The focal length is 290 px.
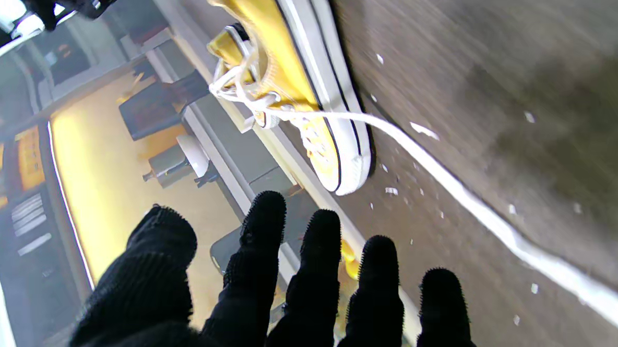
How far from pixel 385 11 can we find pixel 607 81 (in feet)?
0.345

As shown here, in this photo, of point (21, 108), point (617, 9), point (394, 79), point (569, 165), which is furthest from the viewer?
point (21, 108)

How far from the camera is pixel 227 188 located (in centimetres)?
63.8

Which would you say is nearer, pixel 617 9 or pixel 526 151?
pixel 617 9

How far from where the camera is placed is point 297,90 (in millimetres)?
231

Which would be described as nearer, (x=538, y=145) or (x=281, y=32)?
(x=538, y=145)

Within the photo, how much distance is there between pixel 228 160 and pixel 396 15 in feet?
1.853

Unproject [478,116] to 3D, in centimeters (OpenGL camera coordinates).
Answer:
(8.3, 2.8, -14.6)

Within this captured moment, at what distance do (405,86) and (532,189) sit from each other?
8.9 cm

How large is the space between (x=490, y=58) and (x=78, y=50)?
44.56 inches

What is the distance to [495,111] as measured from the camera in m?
0.136

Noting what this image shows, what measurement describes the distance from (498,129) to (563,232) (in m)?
0.058

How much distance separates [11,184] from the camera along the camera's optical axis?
0.682 meters

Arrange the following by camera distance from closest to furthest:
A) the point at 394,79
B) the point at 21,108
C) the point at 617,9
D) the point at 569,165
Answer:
the point at 617,9 < the point at 569,165 < the point at 394,79 < the point at 21,108

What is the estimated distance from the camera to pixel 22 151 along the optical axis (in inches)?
28.38

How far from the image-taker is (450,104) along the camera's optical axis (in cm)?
15.9

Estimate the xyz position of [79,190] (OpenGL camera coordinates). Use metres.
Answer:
(-0.557, -0.041, -0.661)

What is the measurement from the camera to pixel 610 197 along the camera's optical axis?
0.111 metres

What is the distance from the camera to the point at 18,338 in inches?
20.91

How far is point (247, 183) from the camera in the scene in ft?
2.098

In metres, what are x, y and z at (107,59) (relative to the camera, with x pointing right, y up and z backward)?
(-0.603, 0.342, -0.843)

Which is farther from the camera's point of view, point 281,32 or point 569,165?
point 281,32

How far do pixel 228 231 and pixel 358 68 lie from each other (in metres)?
0.479
